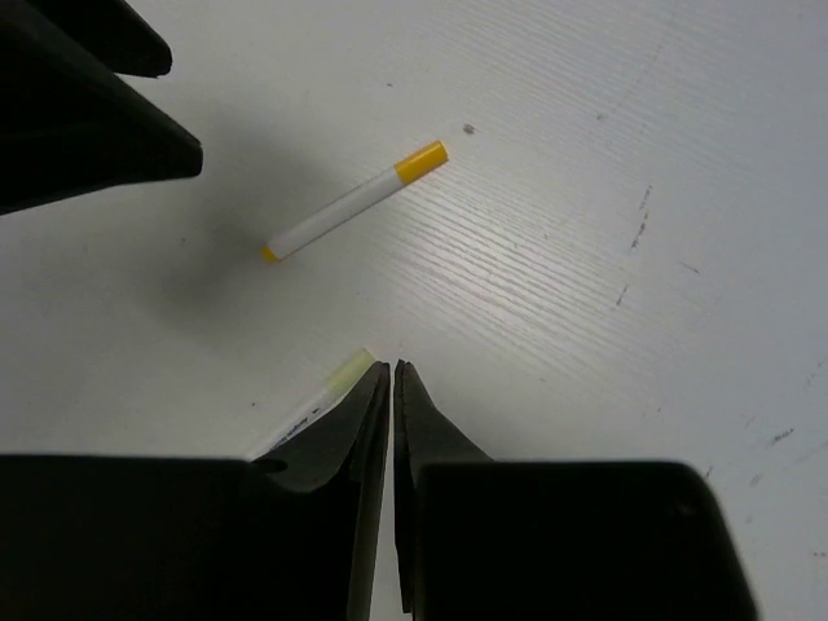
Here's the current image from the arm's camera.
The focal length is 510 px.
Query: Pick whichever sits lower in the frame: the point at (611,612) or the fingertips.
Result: The point at (611,612) is lower in the frame.
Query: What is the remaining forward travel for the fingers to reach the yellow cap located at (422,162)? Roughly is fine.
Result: 17 centimeters along the approach axis.
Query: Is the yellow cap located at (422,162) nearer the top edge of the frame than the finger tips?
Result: Yes.
